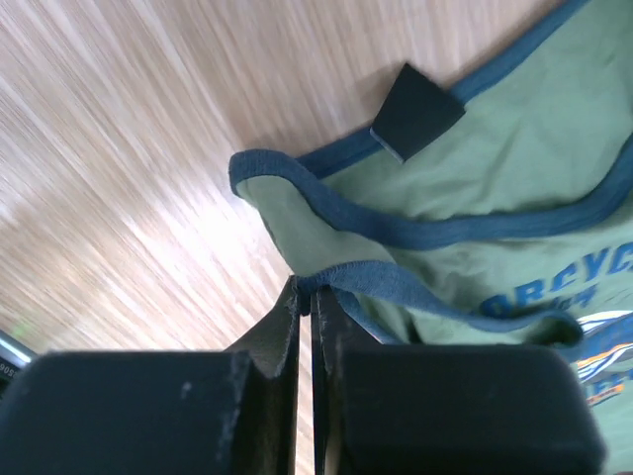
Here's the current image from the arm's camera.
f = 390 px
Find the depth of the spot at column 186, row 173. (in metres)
0.185 m, roughly.
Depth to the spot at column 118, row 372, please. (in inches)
I'd say 1.3 in.
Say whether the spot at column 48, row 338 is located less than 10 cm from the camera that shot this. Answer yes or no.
No
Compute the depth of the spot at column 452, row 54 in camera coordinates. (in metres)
0.178 m, roughly.
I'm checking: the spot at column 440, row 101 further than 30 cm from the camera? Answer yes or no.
No
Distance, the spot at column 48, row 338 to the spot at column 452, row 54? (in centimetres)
I'd say 26.6 cm.
